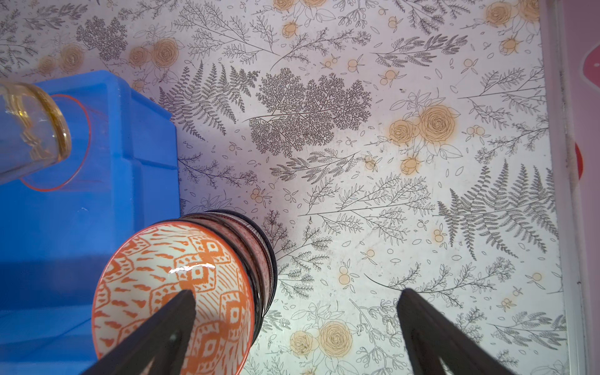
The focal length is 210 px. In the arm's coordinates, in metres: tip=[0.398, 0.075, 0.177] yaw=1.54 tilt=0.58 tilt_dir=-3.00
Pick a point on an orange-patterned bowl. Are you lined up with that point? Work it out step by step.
Orange-patterned bowl: pixel (176, 257)
Spot straight below the gripper: (309, 241)
Offset right in the image ≈ -0.115 m
Offset up in the image ≈ -0.002 m
Image right, in the arm's axes = (cos(yaw), sin(yaw)) = (cos(1.54), sin(1.54)) = (0.031, 1.000)
Image up, in the arm's axes = (-sin(yaw), cos(yaw)) = (-1.000, 0.031)
Move = offset right × image right + offset up × image up = -0.115 × (0.031, 1.000) + (-0.002) × (-1.000, 0.031) = (-0.002, -0.115) m
Goal = tip + move = (0.398, 0.075) + (-0.002, -0.115) = (0.396, -0.040) m
Length of the move = √((-0.002)² + (-0.115)²) = 0.115 m
Lined up (within 0.02 m)? 0.115 ≥ 0.02, so no
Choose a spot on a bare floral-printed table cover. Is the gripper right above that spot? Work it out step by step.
Bare floral-printed table cover: pixel (361, 117)
Spot straight below the gripper: (309, 241)
Offset right in the image ≈ 0.066 m
Offset up in the image ≈ 0.141 m
Image right, in the arm's axes = (cos(yaw), sin(yaw)) = (cos(1.54), sin(1.54)) = (0.031, 1.000)
Image up, in the arm's axes = (-sin(yaw), cos(yaw)) = (-1.000, 0.031)
Move = offset right × image right + offset up × image up = 0.066 × (0.031, 1.000) + 0.141 × (-1.000, 0.031) = (-0.139, 0.070) m
Goal = tip + move = (0.398, 0.075) + (-0.139, 0.070) = (0.259, 0.145) m
Length of the move = √((-0.139)² + 0.070²) = 0.156 m
Lined up (within 0.02 m)? 0.156 ≥ 0.02, so no
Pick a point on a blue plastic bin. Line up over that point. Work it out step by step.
Blue plastic bin: pixel (65, 228)
Spot straight below the gripper: (309, 241)
Offset right in the image ≈ -0.331 m
Offset up in the image ≈ 0.014 m
Image right, in the arm's axes = (cos(yaw), sin(yaw)) = (cos(1.54), sin(1.54)) = (0.031, 1.000)
Image up, in the arm's axes = (-sin(yaw), cos(yaw)) = (-1.000, 0.031)
Move = offset right × image right + offset up × image up = -0.331 × (0.031, 1.000) + 0.014 × (-1.000, 0.031) = (-0.024, -0.331) m
Goal = tip + move = (0.398, 0.075) + (-0.024, -0.331) = (0.374, -0.256) m
Length of the move = √((-0.024)² + (-0.331)²) = 0.332 m
Already lined up (within 0.02 m)? 0.332 ≥ 0.02, so no
